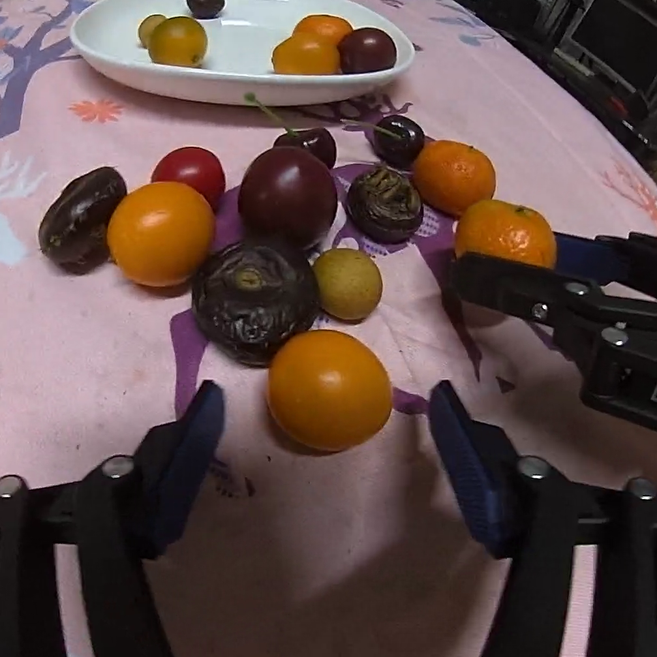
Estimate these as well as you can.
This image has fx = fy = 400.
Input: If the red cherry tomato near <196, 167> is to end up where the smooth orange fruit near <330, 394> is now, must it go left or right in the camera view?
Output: right
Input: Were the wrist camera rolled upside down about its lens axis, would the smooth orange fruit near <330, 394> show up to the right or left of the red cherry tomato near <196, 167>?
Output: left
